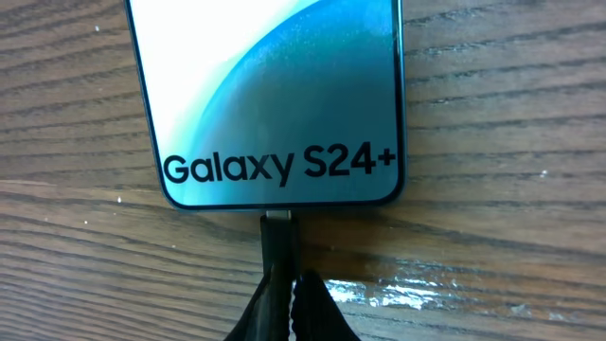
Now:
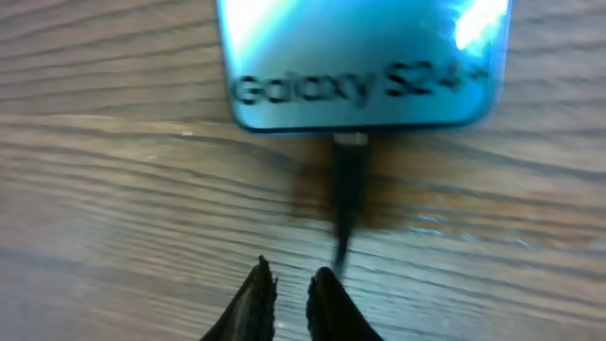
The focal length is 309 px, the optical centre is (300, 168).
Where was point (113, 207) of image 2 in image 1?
[45, 274]
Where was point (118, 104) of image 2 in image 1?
[50, 171]
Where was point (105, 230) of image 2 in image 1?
[37, 297]
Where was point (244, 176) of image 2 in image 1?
[179, 243]
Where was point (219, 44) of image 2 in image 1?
[148, 116]
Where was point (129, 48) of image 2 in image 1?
[59, 117]
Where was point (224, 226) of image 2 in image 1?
[162, 293]
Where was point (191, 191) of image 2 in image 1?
[127, 258]
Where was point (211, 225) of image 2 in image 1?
[148, 292]
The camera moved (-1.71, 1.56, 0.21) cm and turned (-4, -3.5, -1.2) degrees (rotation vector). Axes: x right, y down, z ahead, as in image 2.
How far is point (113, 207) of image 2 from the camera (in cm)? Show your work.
Same point in image 1: (45, 274)
Lens distortion: small
With the camera's turn undone = (45, 274) rotated by (4, 3.5, 1.2) degrees = (78, 241)
Disparity in x = 78 - 113 = -35 px
Pixels from centre = 78 - 300 = -222 px
Depth = (focal length * move right - pixels from centre * move ahead) / disparity = (309 * (-1.71) - (-222) * 0.21) / (-35) = (-528.39 - (-46.62)) / (-35) = -481.77 / (-35) = 13.8 cm
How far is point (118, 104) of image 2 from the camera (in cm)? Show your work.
Same point in image 1: (50, 171)
Lens distortion: small
With the camera's turn undone = (50, 171) rotated by (4, 3.5, 1.2) degrees = (79, 145)
Disparity in y = 145 - 104 = 41 px
Pixels from centre = 145 - 168 = -23 px
Depth = (focal length * move down - pixels from centre * move ahead) / disparity = (309 * 1.56 - (-23) * 0.21) / 41 = (482.04 - (-4.83)) / 41 = 486.87 / 41 = 11.9 cm
